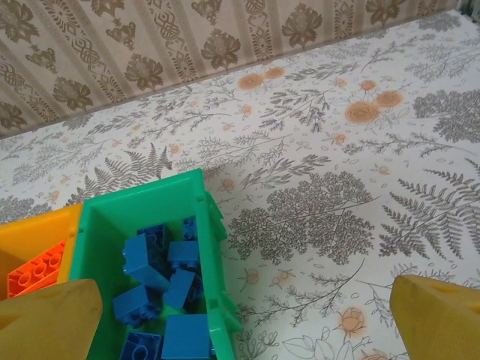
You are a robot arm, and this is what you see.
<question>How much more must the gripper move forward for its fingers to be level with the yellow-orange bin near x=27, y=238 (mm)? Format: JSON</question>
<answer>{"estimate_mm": 172}</answer>
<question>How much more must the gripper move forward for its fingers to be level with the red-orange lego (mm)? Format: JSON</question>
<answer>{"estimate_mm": 152}</answer>
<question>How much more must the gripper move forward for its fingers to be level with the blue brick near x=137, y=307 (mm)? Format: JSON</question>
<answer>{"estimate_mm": 111}</answer>
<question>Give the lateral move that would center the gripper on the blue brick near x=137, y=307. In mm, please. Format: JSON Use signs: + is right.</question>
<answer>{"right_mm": -90}</answer>
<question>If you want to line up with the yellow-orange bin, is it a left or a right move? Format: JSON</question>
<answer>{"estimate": "left"}</answer>
